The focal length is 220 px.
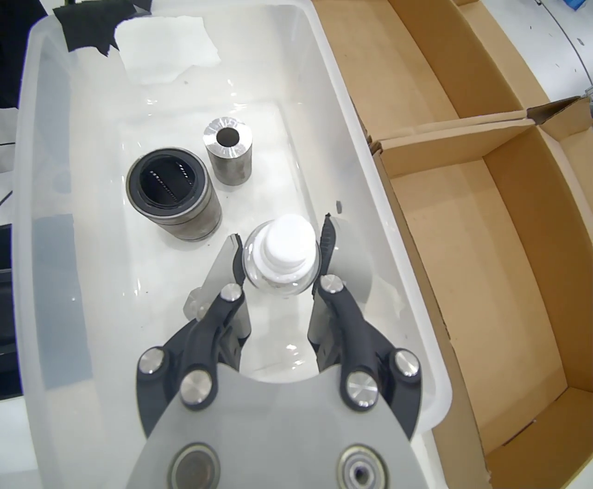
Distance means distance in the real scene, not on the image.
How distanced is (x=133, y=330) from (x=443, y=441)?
0.279 meters

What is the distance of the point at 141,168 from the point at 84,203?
0.329ft

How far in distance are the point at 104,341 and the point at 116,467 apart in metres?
0.101

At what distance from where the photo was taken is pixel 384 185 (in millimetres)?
173

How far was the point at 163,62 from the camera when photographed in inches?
7.00

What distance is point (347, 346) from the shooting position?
0.068m

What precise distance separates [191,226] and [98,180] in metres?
0.121

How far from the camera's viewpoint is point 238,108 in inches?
9.45

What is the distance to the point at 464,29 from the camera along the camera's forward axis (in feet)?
0.788

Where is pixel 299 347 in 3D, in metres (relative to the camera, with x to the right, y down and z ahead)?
(0.011, 0.101, 0.197)

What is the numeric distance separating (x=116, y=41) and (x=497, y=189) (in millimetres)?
415

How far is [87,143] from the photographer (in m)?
0.190

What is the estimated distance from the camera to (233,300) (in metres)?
0.085

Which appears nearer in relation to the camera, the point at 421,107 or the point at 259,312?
the point at 259,312

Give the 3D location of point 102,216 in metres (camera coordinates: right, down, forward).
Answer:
(-0.166, -0.017, 0.196)

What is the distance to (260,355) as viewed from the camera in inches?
7.53

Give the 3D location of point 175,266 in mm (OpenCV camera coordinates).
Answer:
(-99, 28, 197)

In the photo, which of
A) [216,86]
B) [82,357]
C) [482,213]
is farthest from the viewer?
[482,213]

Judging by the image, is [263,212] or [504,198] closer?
[263,212]

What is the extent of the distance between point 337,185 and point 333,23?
27.8 centimetres

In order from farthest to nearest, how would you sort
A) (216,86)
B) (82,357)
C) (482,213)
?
(482,213) > (216,86) > (82,357)

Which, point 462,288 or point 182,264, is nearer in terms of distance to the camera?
point 182,264

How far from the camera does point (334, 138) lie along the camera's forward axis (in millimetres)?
158
